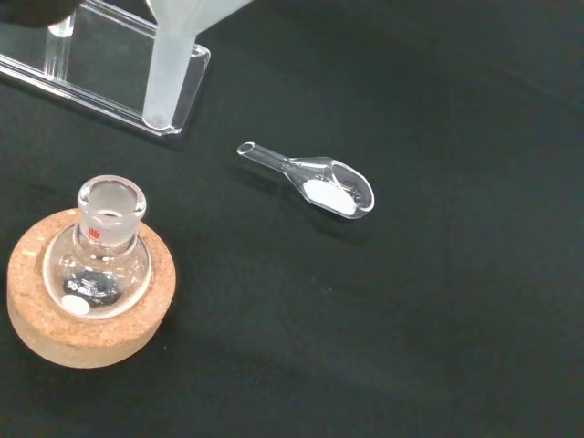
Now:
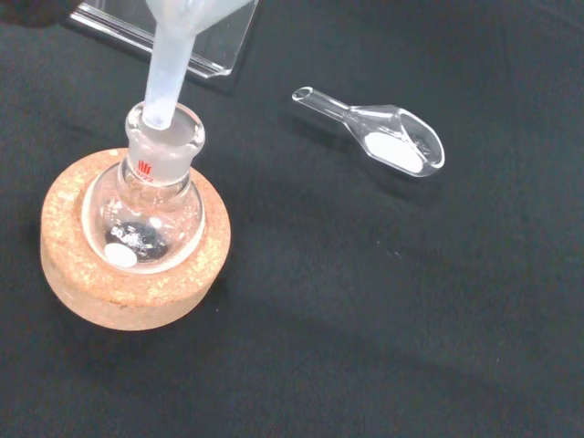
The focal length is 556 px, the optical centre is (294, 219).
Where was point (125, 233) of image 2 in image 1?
[79, 285]
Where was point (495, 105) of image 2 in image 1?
[424, 149]
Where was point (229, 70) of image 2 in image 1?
[179, 129]
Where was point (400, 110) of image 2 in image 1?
[333, 162]
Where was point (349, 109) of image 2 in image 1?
[288, 160]
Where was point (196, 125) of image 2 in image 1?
[138, 197]
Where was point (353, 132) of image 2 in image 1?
[292, 181]
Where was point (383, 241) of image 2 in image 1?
[318, 278]
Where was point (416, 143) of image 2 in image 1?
[349, 189]
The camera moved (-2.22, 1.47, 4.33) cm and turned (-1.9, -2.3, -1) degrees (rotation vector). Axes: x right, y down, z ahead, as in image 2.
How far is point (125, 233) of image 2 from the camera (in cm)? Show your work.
Match in image 1: (79, 285)
Lens distortion: small
Without the rotation = (79, 285) rotated by (1.9, 2.3, 1) degrees = (104, 262)
Disparity in y = 262 - 233 = 29 px
Pixels from centre = 262 - 219 = 43 px
Depth = (focal length · move down - pixels from centre · move ahead) / disparity = (556 · 1.47 - 43 · 4.33) / 29 = (817.32 - 186.19) / 29 = 631.13 / 29 = 21.8 cm
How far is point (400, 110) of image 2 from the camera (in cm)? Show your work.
Match in image 1: (333, 162)
Lens distortion: small
Without the rotation = (333, 162) rotated by (1.9, 2.3, 1) degrees = (357, 144)
Disparity in x = 357 - 400 = -43 px
Pixels from centre = 357 - 294 = 63 px
Depth = (focal length · move right - pixels from centre · move ahead) / disparity = (556 · (-2.22) - 63 · 4.33) / (-43) = (-1234.32 - 272.79) / (-43) = -1507.11 / (-43) = 35.0 cm
